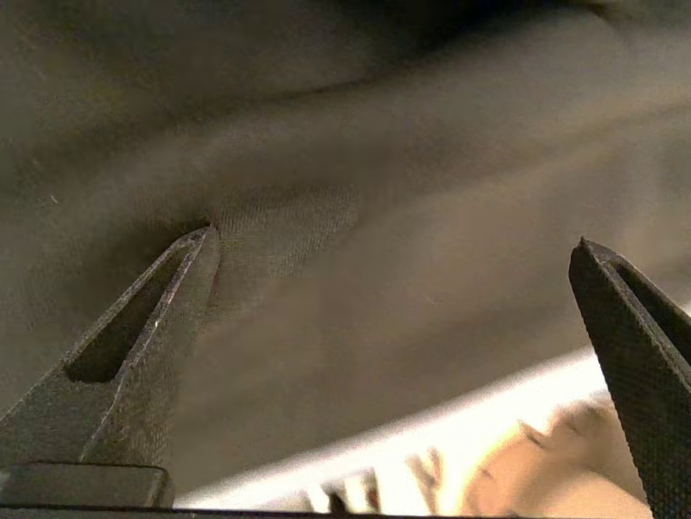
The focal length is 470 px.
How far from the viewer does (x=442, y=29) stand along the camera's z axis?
0.169 meters

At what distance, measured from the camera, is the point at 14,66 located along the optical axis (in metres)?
0.118

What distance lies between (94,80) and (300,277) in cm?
7.7

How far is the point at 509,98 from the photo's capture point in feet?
0.554

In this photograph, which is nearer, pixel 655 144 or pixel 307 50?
pixel 307 50

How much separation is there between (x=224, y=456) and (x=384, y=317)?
0.249ft

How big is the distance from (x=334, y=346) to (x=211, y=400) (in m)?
0.045

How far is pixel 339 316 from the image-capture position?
167 mm

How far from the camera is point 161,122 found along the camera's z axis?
129 mm

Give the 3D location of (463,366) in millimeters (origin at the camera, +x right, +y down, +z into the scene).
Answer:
(52, 47, 208)

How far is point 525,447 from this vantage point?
3.671 ft

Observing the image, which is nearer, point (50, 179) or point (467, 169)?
point (50, 179)

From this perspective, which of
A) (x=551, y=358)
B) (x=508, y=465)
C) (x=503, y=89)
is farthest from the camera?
(x=508, y=465)

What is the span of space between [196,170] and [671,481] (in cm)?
12.7

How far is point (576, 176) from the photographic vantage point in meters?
0.209

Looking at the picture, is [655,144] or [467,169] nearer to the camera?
[467,169]

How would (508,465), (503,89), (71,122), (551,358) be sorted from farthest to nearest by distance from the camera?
(508,465), (551,358), (503,89), (71,122)

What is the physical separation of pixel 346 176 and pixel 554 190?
10.4 cm

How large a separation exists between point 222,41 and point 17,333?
0.097 metres

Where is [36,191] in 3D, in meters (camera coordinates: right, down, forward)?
(-0.079, -0.017, 0.124)

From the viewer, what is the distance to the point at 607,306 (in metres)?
0.106

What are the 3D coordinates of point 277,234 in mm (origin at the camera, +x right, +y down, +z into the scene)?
(-21, -8, 147)

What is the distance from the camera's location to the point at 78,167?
0.126 metres
